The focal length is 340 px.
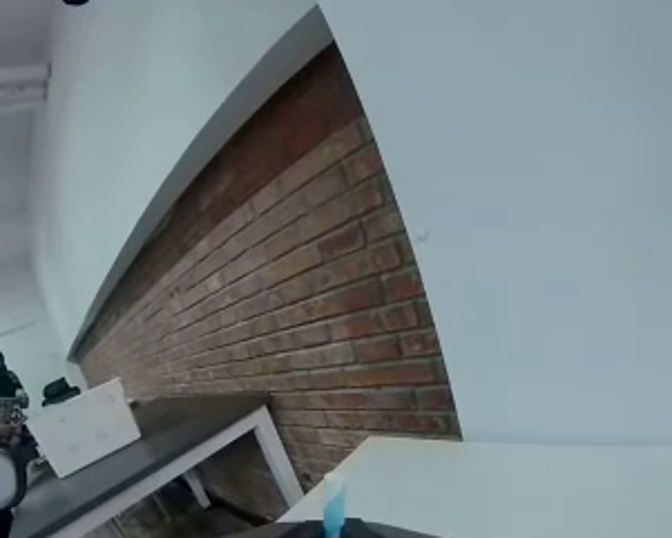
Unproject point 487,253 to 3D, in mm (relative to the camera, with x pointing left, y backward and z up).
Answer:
(-155, -334, 20)

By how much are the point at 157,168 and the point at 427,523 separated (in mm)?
969

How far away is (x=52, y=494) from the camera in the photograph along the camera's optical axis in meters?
0.60

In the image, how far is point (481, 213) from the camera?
1.088 feet

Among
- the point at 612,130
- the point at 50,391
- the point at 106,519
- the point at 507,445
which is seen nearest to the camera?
the point at 612,130

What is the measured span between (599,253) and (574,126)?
0.376ft

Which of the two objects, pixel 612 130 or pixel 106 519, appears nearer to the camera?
pixel 612 130

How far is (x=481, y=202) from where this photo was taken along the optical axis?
12.99 inches

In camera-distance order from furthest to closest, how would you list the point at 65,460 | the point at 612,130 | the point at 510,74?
the point at 65,460 > the point at 510,74 > the point at 612,130

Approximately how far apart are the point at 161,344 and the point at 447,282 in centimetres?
149.9

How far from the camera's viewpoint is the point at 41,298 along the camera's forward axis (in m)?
3.74

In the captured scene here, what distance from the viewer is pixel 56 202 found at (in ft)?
5.94

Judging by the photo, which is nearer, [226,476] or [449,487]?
[449,487]

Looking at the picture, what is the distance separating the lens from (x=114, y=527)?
141.3 cm

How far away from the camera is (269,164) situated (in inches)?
30.88

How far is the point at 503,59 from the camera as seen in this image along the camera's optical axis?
11.41 inches

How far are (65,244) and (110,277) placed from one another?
783mm

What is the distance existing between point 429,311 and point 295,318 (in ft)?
1.18

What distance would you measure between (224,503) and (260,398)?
1.08 meters

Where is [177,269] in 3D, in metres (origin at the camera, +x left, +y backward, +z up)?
(0.580, -1.184, 0.016)

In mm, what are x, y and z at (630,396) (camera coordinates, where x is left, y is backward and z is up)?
(-291, -250, -109)

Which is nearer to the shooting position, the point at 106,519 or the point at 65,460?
the point at 106,519

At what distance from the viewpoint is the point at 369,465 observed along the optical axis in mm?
398
